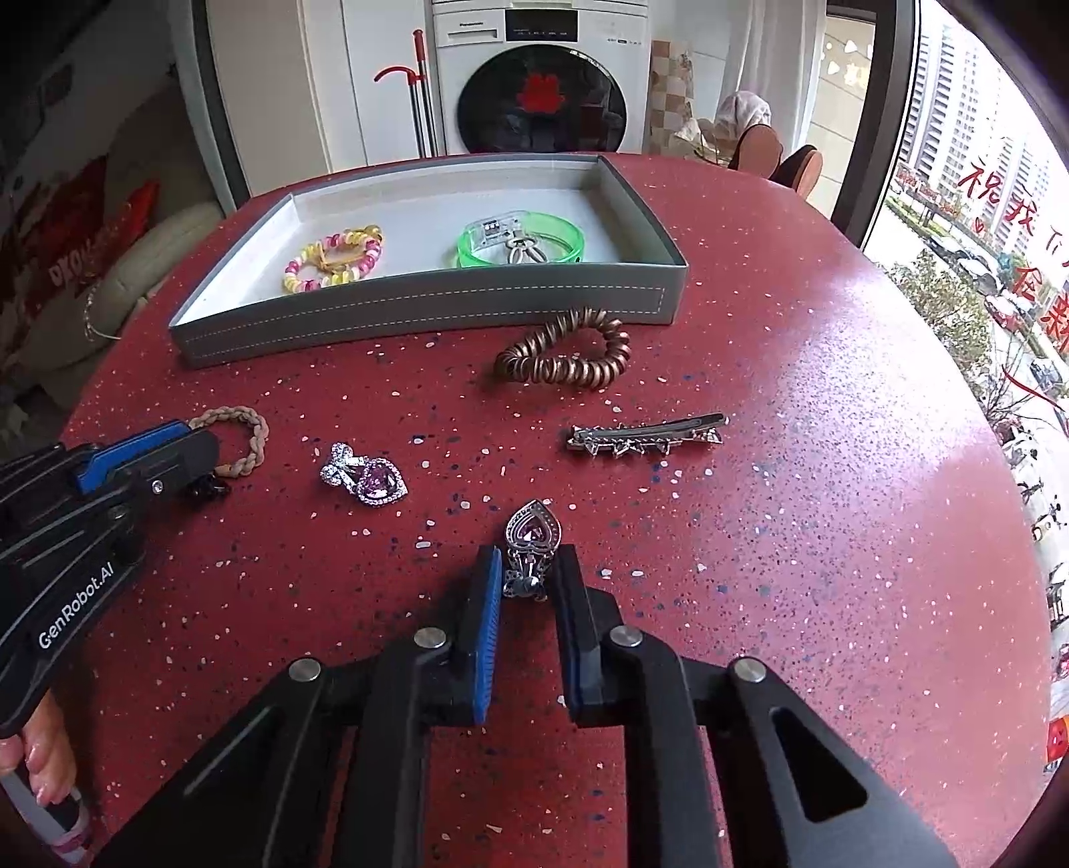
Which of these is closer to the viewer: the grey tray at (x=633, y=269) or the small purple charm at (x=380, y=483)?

The small purple charm

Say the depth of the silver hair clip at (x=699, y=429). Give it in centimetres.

15 centimetres

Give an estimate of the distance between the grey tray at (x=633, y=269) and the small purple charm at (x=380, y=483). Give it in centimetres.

14 centimetres

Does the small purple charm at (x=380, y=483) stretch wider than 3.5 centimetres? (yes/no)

No

